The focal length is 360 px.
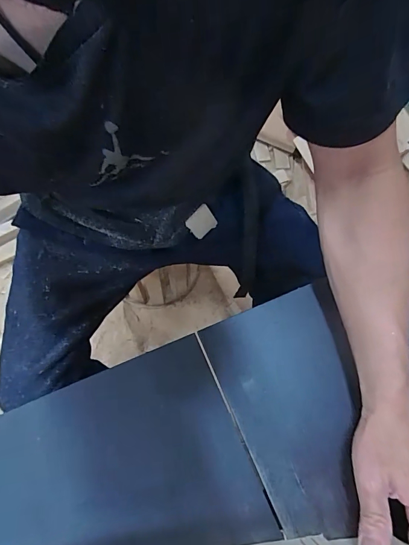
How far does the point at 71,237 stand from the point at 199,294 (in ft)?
2.153

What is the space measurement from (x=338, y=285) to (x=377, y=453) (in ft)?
0.479

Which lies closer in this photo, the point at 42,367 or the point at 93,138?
the point at 93,138

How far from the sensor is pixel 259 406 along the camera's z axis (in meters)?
0.367

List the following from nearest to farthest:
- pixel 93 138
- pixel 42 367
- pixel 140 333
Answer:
pixel 93 138, pixel 42 367, pixel 140 333

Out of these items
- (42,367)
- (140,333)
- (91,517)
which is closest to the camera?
(91,517)

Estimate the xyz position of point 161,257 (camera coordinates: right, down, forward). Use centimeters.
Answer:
(-6.9, -2.4, 58.1)

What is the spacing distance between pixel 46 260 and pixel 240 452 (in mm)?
371

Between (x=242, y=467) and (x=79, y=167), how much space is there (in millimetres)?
312

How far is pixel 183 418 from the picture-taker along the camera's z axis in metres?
0.366

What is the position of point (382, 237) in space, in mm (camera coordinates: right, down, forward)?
(153, -30, 313)

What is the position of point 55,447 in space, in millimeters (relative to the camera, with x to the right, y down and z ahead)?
(-140, 164, 342)

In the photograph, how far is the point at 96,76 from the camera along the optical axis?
8.51 inches

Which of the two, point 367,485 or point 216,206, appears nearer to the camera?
point 367,485

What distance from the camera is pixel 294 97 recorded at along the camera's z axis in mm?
266

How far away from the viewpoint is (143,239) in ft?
1.737

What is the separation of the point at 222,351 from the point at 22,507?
229mm

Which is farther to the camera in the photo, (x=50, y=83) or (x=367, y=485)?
(x=367, y=485)

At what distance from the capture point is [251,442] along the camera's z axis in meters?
0.354

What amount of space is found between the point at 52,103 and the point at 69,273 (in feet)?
1.144

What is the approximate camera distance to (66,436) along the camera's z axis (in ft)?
1.138

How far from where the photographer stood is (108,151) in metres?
0.286

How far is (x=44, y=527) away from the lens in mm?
320
